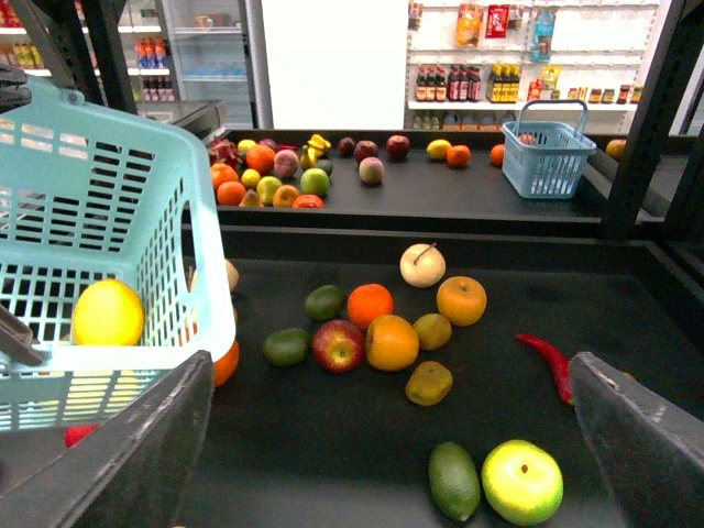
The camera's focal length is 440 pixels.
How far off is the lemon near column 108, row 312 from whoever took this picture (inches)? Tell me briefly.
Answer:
The lemon near column 108, row 312 sits about 17.6 in away.
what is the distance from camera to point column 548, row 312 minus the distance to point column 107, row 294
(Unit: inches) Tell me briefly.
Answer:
Point column 548, row 312 is 13.8 in farther back.
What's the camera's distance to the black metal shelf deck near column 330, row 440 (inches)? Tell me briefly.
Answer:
Looks like 22.9 in.
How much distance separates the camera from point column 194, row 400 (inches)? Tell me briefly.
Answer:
3.6 in, roughly.
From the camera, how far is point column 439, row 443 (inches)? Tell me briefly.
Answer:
Estimated at 22.5 in.
